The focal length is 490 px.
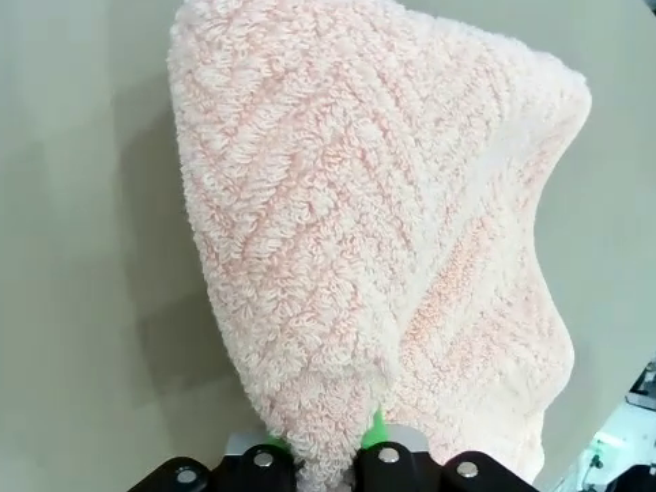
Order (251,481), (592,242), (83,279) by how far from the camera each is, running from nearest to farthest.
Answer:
(251,481) < (83,279) < (592,242)

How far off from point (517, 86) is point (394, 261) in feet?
0.245

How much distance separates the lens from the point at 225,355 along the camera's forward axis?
17.7 cm

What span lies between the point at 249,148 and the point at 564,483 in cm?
103.4

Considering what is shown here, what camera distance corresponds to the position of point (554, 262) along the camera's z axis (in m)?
0.359

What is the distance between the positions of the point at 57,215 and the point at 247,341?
7.5cm

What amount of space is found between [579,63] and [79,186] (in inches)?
16.36

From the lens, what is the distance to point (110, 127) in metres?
0.142

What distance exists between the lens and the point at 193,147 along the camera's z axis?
0.336 feet

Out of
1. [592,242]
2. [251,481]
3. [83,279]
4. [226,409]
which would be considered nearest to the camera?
[251,481]

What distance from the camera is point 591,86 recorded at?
0.408 meters

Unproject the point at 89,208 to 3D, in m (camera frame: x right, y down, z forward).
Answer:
(-0.073, -0.012, 0.139)

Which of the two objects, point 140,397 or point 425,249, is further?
point 140,397

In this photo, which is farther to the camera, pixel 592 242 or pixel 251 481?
pixel 592 242

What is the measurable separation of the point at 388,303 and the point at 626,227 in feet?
1.699

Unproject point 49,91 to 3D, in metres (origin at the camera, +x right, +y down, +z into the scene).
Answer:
(-0.083, -0.047, 0.127)

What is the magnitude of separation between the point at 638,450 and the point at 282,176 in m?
1.008

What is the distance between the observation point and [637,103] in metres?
0.539

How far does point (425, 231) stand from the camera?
4.71 inches

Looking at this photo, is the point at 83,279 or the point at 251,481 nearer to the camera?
the point at 251,481

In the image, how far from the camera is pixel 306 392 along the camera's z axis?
109 millimetres

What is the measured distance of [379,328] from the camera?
0.367ft

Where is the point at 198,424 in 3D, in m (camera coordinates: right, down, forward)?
(-0.048, 0.065, 0.169)
